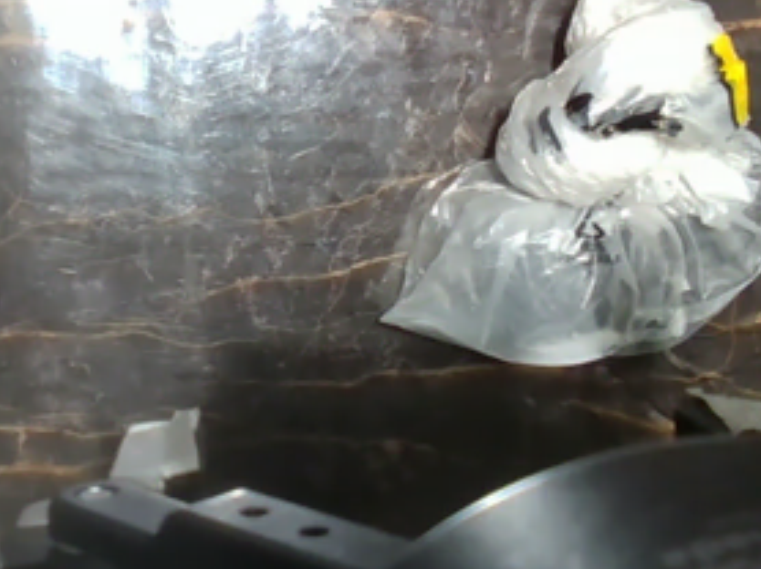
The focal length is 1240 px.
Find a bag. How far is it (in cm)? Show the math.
Location: (603, 179)
Endpoints: (499, 360), (735, 48)
Size in the image = √((735 − 499)² + (360 − 48)²) = 391 px
Actual size ≈ 12.0 cm
Depth = focal length × actual size ÷ size in the image = 1240 × 12.0 ÷ 391 = 38.1 cm
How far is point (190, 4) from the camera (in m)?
0.422
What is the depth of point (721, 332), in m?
0.424
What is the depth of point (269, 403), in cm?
42.4
